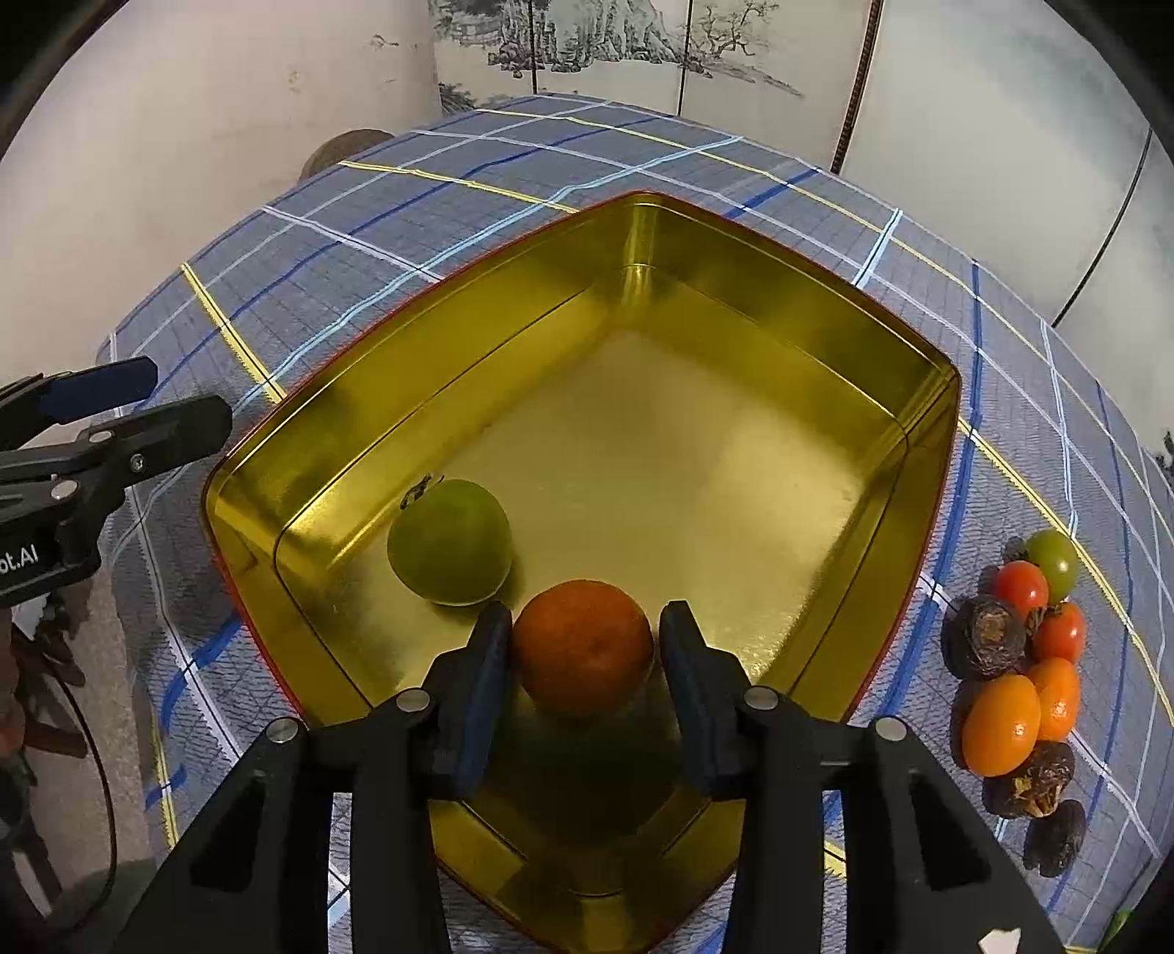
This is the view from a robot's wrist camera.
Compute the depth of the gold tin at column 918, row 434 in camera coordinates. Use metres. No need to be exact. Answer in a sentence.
Relative to the camera, the gold tin at column 918, row 434 sits at a depth of 0.16 m.

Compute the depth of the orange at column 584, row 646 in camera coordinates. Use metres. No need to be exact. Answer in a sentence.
Relative to the camera, the orange at column 584, row 646 sits at a depth of 0.10 m.

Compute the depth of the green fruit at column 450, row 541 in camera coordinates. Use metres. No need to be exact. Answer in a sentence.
Relative to the camera, the green fruit at column 450, row 541 sits at a depth of 0.12 m.

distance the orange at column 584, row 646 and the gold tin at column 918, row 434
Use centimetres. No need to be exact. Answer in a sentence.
The real-world distance between the orange at column 584, row 646 and the gold tin at column 918, row 434 is approximately 17 cm.

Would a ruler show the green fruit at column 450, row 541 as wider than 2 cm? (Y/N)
Y

